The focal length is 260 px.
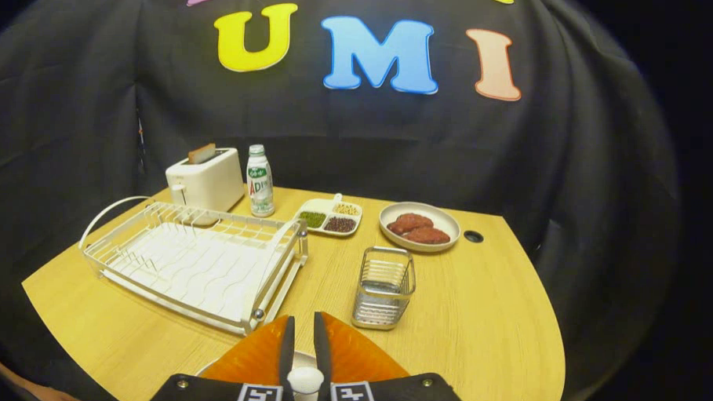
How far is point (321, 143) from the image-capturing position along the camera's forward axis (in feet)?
2.593

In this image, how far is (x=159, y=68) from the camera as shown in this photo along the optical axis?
2.131 ft

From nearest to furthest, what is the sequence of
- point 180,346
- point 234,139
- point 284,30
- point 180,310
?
point 180,346 < point 180,310 < point 284,30 < point 234,139

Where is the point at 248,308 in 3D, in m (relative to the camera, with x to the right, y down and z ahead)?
(-0.123, 0.147, 0.258)

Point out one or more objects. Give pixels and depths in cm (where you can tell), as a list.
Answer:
- small bottle [259, 181]: 56.4 cm
- white toaster [205, 179]: 49.8 cm
- white spoon [305, 379]: 6.4 cm
- white wire dish rack [196, 264]
- table [482, 316]: 34.6 cm
- metal mesh basket [383, 289]

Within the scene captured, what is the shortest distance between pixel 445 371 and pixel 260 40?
1.026m

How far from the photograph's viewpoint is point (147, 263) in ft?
1.200

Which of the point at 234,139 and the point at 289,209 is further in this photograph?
the point at 234,139

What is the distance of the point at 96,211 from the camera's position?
60.3 cm

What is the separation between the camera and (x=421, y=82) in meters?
0.686

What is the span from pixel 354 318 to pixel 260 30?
3.066 ft

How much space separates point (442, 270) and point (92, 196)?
1.174 m

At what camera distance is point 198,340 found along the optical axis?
25.0 cm

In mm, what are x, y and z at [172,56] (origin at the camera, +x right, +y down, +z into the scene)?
(-645, -659, 634)

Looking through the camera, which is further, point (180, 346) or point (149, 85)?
point (149, 85)

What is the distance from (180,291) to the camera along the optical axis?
32.4 centimetres

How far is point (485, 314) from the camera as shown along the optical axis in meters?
0.352

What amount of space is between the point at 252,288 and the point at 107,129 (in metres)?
0.977
